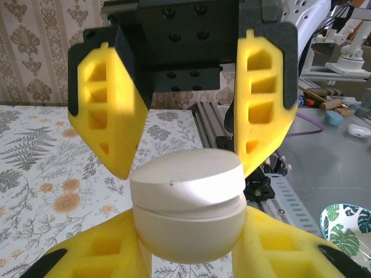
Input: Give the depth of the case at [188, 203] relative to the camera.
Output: 0.062 m or so.
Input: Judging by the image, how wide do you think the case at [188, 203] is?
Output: 0.036 m or so.
